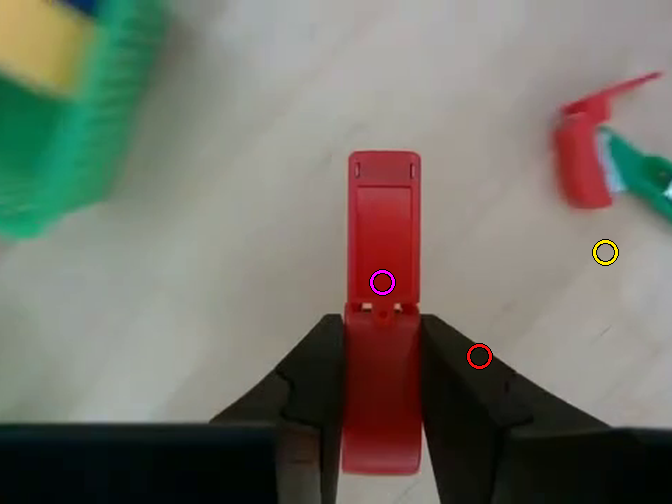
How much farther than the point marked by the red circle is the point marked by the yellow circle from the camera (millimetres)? about 117 millimeters
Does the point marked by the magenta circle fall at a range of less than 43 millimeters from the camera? no
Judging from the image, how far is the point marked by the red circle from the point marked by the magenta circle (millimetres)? about 26 millimeters
